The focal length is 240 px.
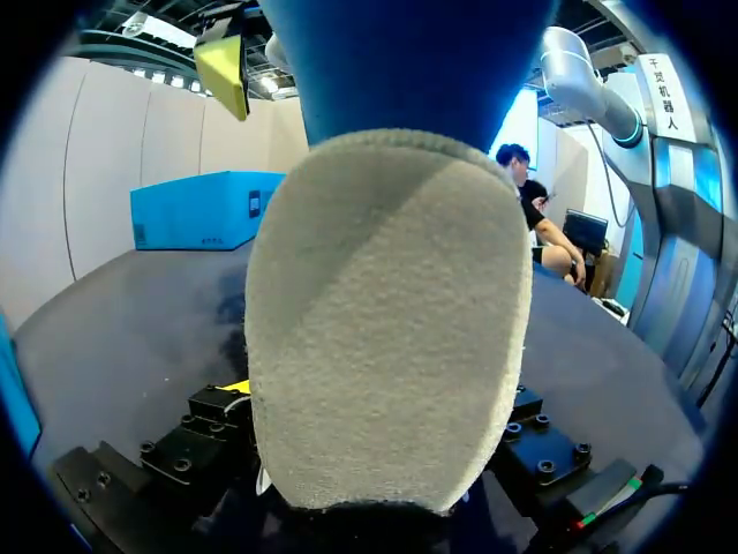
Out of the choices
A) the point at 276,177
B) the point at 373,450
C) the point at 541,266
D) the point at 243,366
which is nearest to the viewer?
the point at 373,450

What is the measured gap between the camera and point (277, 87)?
11.658 ft

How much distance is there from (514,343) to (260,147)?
2898mm

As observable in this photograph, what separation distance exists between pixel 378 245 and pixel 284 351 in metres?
0.03

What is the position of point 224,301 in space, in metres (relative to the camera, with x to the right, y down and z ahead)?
(-0.149, 0.020, 0.225)

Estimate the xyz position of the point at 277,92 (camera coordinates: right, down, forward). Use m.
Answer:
(-1.789, -3.797, 3.544)

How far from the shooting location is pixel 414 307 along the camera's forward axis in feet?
0.13

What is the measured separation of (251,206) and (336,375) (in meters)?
0.49

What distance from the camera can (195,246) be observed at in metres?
0.37

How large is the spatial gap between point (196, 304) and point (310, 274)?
241mm

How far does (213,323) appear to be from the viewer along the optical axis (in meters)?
0.19

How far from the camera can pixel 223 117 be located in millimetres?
1756

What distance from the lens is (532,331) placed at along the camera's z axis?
0.683 feet

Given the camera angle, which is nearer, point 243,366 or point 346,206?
point 346,206

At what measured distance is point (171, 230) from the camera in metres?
0.36

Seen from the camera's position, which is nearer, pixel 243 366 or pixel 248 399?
pixel 248 399

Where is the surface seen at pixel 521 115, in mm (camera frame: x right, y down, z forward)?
(1115, -1199, 1178)

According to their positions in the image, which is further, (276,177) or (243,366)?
(276,177)

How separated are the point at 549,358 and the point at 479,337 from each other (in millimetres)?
200

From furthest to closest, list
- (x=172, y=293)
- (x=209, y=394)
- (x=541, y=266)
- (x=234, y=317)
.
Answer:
(x=541, y=266) > (x=172, y=293) > (x=234, y=317) > (x=209, y=394)

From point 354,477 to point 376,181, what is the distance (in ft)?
0.20

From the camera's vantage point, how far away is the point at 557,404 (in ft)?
0.39

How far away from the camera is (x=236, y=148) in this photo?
6.655 feet
